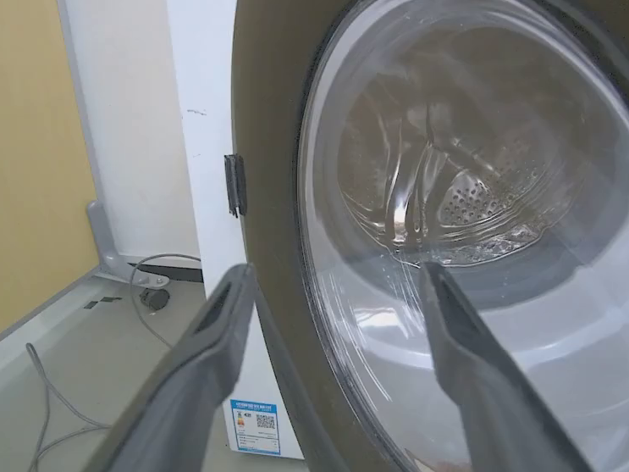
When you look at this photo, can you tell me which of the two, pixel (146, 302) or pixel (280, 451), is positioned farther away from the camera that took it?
pixel (146, 302)
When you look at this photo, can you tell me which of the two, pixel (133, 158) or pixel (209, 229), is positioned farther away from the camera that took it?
pixel (133, 158)
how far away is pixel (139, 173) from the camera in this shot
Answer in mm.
roughly 1077 mm
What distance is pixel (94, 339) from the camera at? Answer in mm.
roughly 963 mm
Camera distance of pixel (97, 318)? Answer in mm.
roughly 1047 mm
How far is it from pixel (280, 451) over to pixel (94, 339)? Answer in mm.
roughly 573 mm
